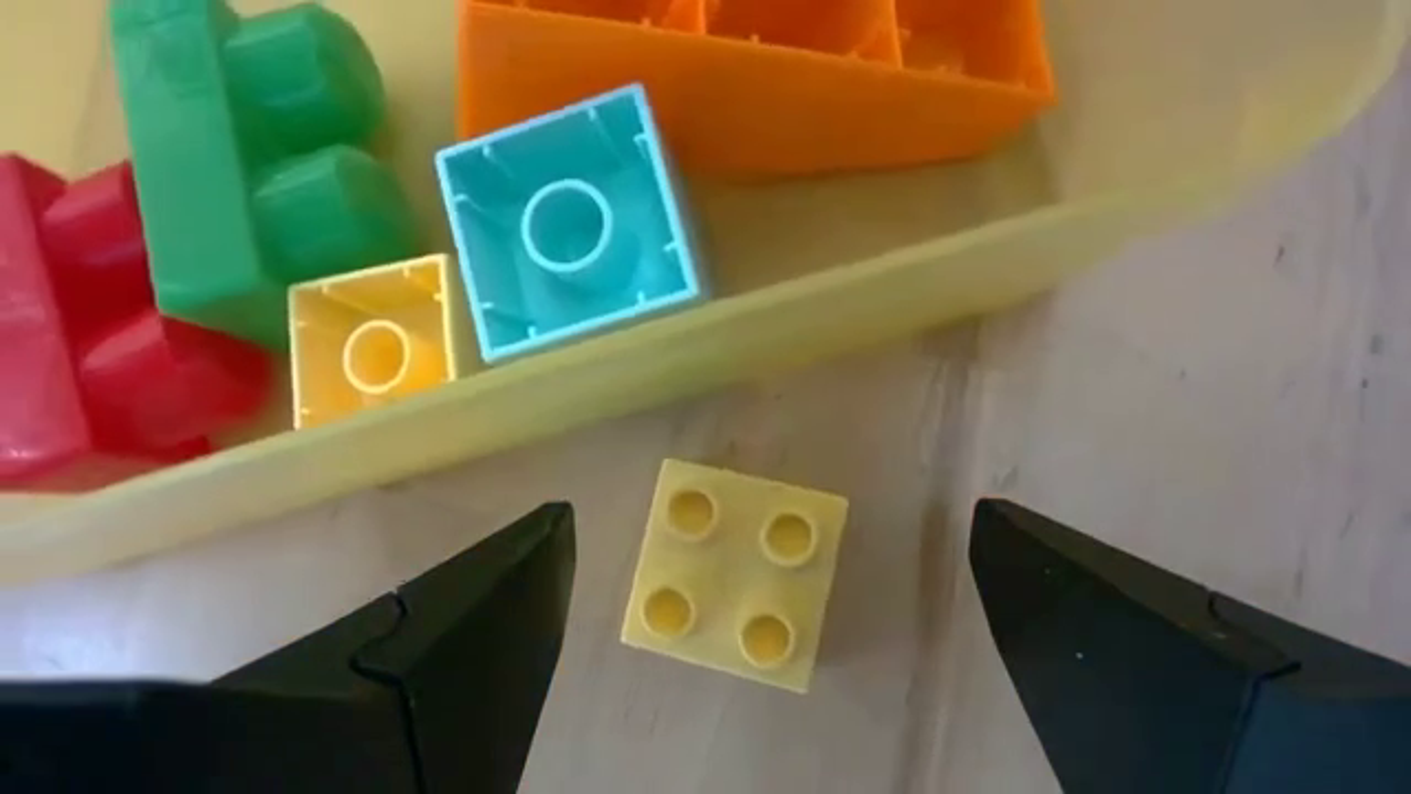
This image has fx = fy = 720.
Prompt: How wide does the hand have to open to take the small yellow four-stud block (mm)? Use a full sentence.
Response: The breadth of the small yellow four-stud block is about 32 mm.

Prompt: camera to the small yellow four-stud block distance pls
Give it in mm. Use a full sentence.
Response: From the viewpoint of this photo, the small yellow four-stud block is 116 mm away.

